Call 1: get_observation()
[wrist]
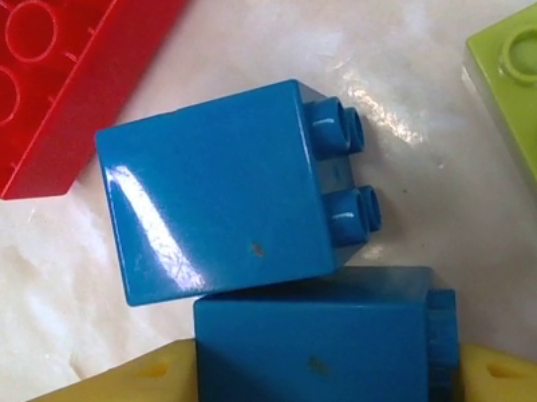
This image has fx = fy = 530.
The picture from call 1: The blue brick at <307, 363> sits 3.4 in from the camera.
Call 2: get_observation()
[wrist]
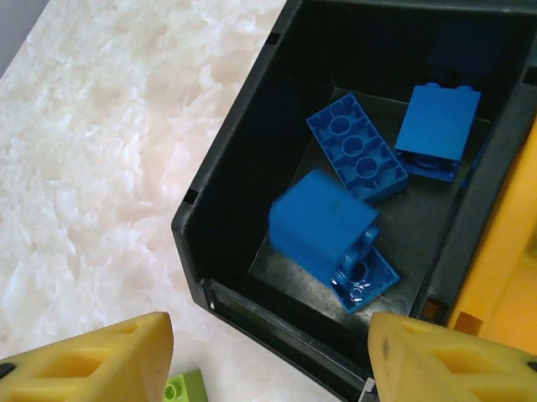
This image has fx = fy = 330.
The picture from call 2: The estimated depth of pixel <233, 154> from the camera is 6.4 in.
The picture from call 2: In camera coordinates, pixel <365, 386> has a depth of 5.4 in.
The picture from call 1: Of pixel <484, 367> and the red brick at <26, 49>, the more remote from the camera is the red brick at <26, 49>.
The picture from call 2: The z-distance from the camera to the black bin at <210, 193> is 6.3 in.
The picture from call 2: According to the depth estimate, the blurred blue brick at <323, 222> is 5.9 in from the camera.
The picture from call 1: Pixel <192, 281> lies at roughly 3.6 in from the camera.
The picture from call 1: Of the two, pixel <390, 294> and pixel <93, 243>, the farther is pixel <93, 243>.
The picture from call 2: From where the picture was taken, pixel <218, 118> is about 10.6 in away.
